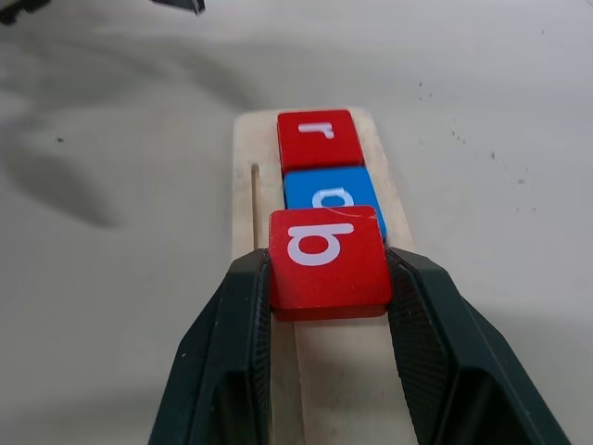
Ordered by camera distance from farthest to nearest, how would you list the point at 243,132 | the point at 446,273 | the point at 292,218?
the point at 243,132, the point at 292,218, the point at 446,273

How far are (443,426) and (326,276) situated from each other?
0.127ft

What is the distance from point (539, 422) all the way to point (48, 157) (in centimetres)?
17.4

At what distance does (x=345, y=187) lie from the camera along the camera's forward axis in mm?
123

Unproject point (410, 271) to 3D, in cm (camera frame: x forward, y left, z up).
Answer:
(7.9, -2.5, -1.1)

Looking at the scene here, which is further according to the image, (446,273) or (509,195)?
(509,195)

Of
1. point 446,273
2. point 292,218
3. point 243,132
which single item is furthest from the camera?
point 243,132

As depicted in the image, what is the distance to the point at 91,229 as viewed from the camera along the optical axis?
12.7cm

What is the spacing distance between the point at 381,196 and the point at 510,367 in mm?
80

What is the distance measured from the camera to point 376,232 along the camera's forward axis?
98 millimetres

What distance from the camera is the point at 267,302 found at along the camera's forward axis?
8.1 centimetres

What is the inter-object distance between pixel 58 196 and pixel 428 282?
13.2cm

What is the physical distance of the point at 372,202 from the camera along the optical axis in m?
0.120

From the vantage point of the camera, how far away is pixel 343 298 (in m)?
0.085

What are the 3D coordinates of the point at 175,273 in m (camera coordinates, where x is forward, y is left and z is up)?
(0.116, 0.037, -0.016)

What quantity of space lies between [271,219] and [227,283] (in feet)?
0.104

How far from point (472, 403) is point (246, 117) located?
131mm

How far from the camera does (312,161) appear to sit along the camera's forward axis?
0.130 m

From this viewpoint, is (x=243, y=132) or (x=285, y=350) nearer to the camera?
(x=285, y=350)

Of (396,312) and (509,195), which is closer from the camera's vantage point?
(396,312)

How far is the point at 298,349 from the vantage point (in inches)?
3.94

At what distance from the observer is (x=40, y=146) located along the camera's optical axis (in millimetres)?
151

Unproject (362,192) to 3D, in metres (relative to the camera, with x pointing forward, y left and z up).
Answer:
(0.122, -0.023, 0.010)
